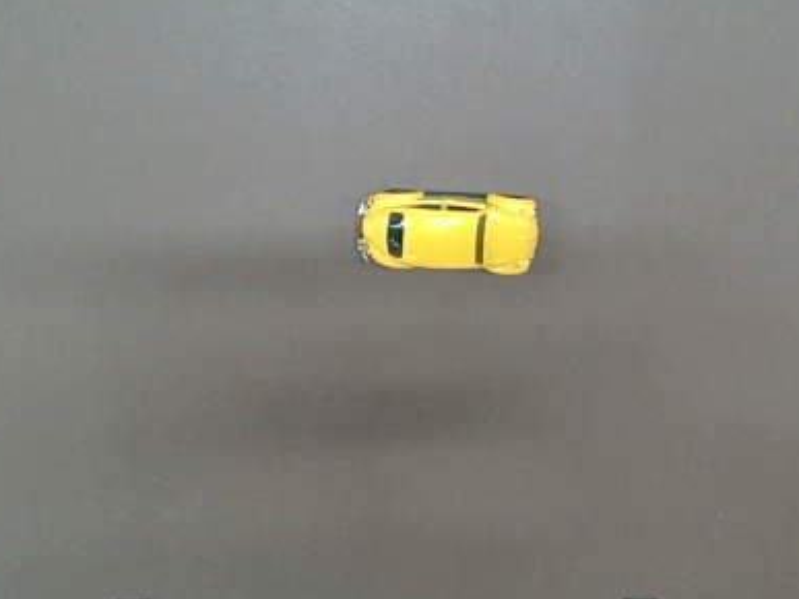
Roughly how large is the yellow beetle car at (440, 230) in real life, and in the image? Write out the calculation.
Real size ≈ 10.8 cm
Edge pixels: (357, 225), (538, 236)
Apparent size = √((538 - 357)² + (236 - 225)²) = 181 px
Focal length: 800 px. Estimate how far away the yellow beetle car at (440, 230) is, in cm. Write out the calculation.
Distance from the camera = focal length · real size / apparent size = 800 · 10.8 / 181 = 47.7 cm
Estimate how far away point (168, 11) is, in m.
0.450
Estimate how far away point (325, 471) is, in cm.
53.8
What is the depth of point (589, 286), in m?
0.512
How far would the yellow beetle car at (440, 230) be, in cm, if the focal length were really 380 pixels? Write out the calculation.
Distance from the camera = focal length · real size / apparent size = 380 · 10.8 / 181 = 22.7 cm
